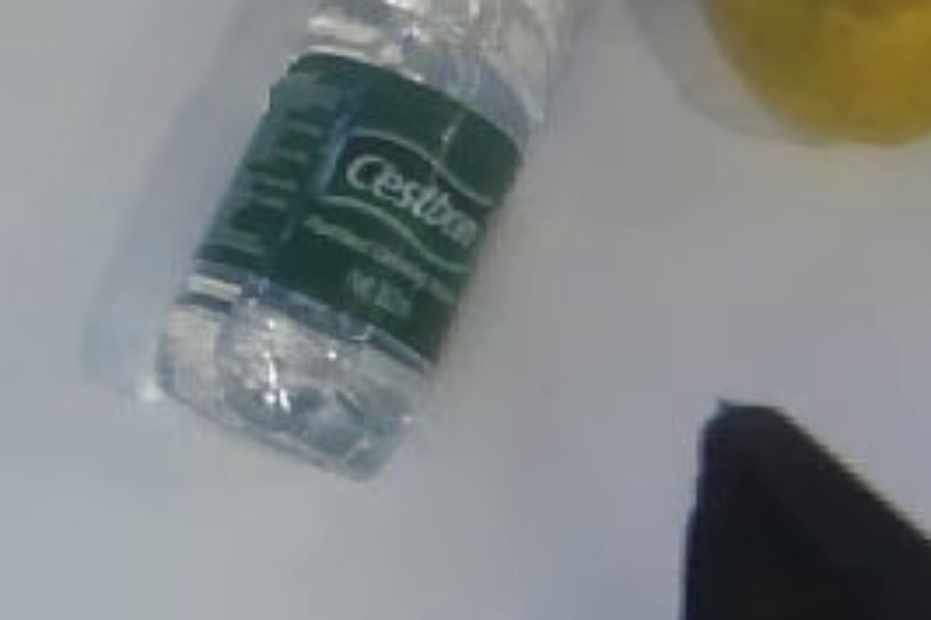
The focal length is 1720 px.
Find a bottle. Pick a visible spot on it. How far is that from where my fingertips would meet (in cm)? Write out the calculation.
Where the fingertips would meet: pixel (315, 532), depth ≈ 12.0 cm
Bottle: pixel (306, 327), depth ≈ 36.6 cm
Forward = object depth − fingertip depth = 36.6 − 12.0 = 24.6 cm
Right of the fingertips ≈ 0.3 cm
Down from the fingertips ≈ 2.1 cm
Total distance = √(forward² + right² + down²) = √(24.6² + 0.3² + 2.1²) = 24.7 cm
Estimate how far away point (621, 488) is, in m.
0.408
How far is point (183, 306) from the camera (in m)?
0.382
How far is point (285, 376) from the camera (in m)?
0.368
